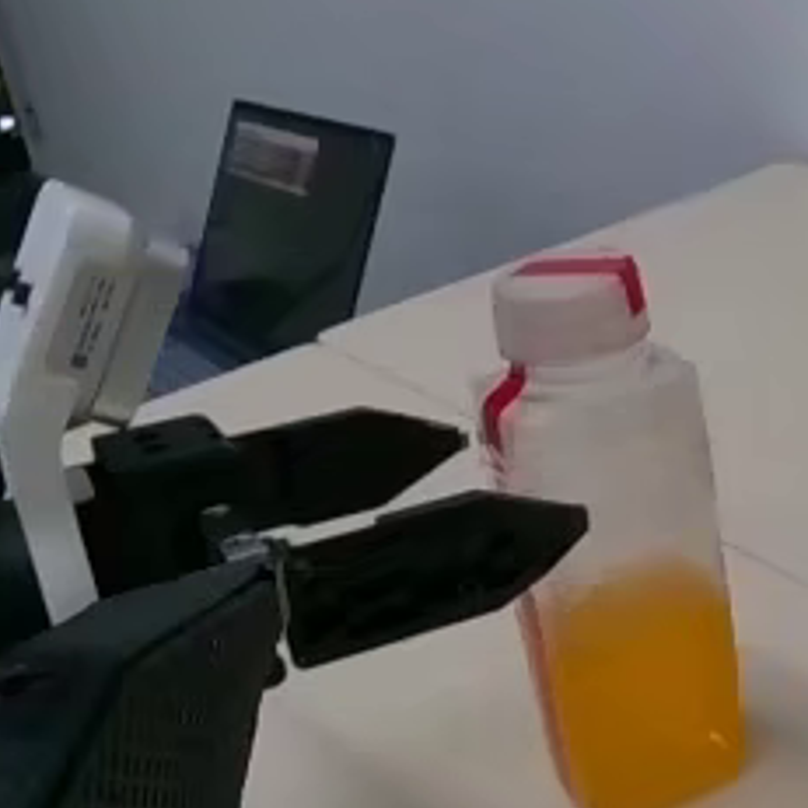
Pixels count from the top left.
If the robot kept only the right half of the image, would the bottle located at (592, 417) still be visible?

yes

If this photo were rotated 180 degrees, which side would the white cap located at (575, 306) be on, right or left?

left

